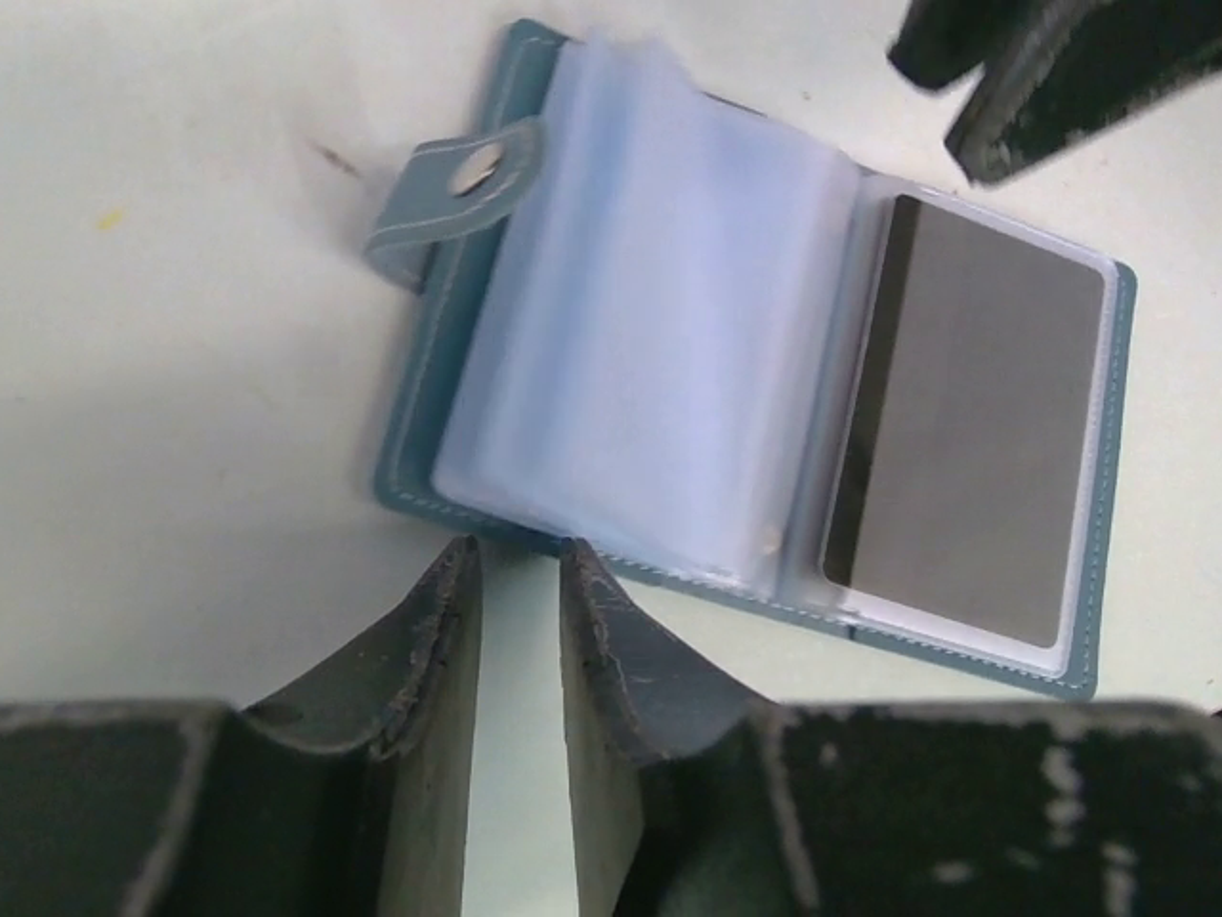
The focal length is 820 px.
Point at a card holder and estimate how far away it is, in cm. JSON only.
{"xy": [638, 239], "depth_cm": 16.1}
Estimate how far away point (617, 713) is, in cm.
7.3
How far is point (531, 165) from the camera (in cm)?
11.9
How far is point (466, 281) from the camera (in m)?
0.156
